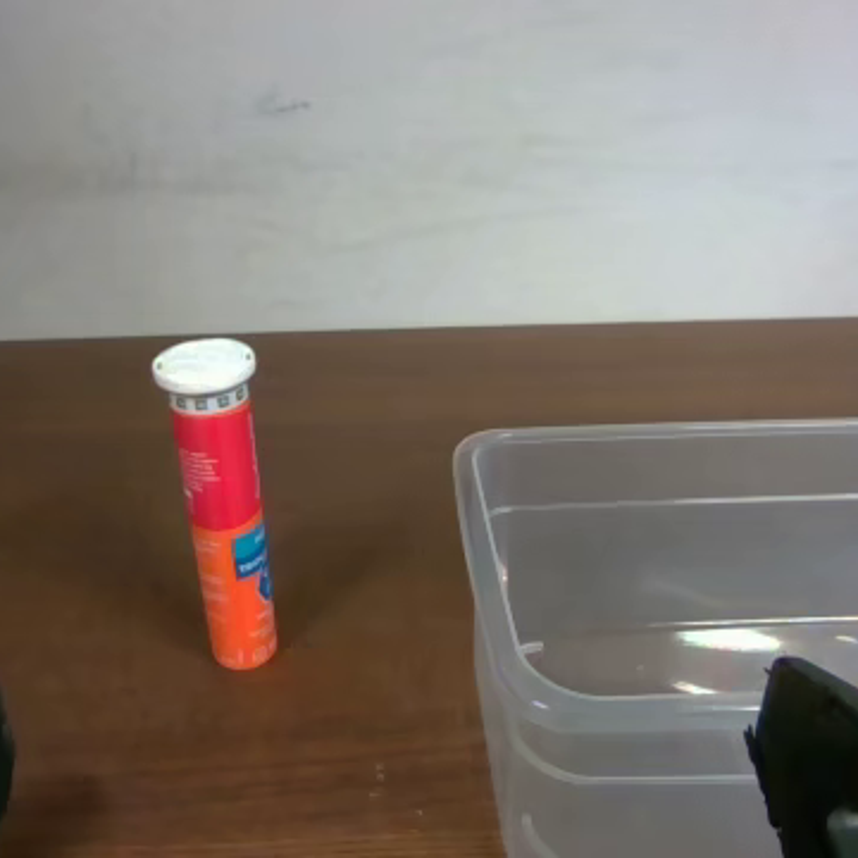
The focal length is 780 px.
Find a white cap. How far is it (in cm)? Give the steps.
Pixel: (201, 368)
Opposite edges: (153, 367), (253, 367)
Size in the image = 253 - 153 = 100 px
Real size: about 3.4 cm
Distance from the camera = focal length * real size / size in the image = 780 * 3.4 / 100 = 26.5 cm
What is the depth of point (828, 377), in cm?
55.8
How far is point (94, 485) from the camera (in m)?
0.444
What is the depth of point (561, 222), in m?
0.603
